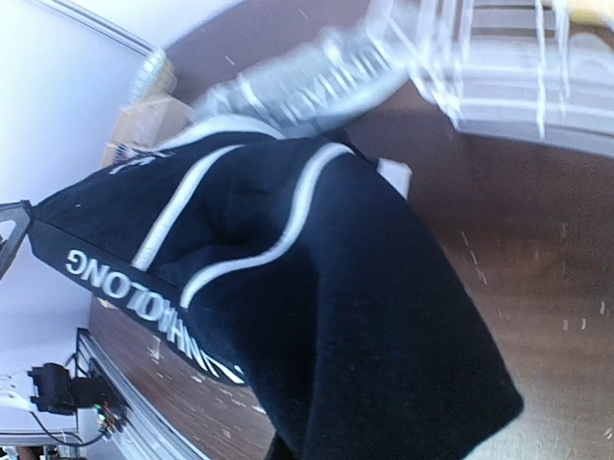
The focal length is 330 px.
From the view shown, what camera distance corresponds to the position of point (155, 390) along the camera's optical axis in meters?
0.384

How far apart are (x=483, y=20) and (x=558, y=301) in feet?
0.743

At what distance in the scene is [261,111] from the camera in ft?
0.981

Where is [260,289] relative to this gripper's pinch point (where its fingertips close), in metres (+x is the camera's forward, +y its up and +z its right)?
(0.036, 0.030, -0.022)

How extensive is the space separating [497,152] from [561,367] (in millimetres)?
152

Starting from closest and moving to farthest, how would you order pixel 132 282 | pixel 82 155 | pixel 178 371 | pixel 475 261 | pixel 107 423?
pixel 132 282
pixel 475 261
pixel 178 371
pixel 107 423
pixel 82 155

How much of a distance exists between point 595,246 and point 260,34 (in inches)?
18.51

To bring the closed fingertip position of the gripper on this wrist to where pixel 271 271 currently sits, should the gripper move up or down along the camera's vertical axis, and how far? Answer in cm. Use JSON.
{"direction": "up", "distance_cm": 3.6}

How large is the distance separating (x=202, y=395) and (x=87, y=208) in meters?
0.249

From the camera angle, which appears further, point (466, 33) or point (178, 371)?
point (178, 371)

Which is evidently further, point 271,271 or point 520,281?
point 520,281

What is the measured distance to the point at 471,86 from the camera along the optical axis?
214 millimetres

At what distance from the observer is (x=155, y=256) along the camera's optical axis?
0.166m

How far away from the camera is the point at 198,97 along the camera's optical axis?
477mm

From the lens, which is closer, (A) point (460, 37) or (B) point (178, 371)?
(A) point (460, 37)

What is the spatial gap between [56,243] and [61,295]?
0.599 meters

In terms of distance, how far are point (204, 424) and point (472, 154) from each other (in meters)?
0.381

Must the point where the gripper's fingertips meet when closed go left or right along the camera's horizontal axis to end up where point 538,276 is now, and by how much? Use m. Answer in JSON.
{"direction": "right", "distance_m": 0.142}

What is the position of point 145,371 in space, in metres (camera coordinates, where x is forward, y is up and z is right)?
(0.409, -0.213, -0.246)

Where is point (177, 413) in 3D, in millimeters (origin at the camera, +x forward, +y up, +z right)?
(348, -239, -173)

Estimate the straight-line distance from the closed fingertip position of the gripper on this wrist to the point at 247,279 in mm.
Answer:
60

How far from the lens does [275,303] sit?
12.2 centimetres

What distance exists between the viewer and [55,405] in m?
0.357

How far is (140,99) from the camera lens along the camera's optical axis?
0.520m

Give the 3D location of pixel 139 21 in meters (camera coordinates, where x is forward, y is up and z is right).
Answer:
(0.590, 0.489, -0.407)

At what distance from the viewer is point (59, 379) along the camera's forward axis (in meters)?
0.398

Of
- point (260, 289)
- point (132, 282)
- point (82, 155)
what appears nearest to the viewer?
point (260, 289)
